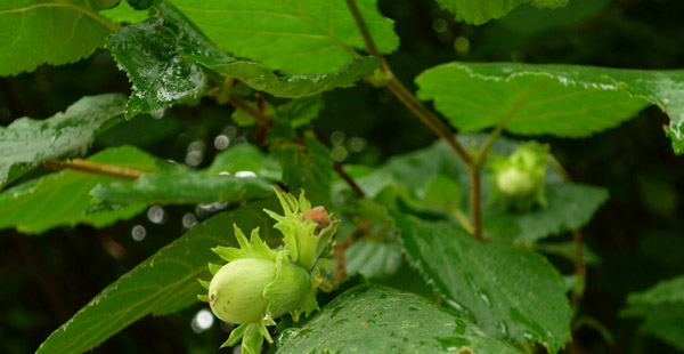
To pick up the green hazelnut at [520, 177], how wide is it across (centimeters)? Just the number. 2.4
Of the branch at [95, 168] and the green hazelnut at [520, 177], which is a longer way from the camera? green hazelnut
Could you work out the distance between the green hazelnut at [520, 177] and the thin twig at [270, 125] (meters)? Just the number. 0.143
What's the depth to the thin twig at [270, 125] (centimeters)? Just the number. 29.2
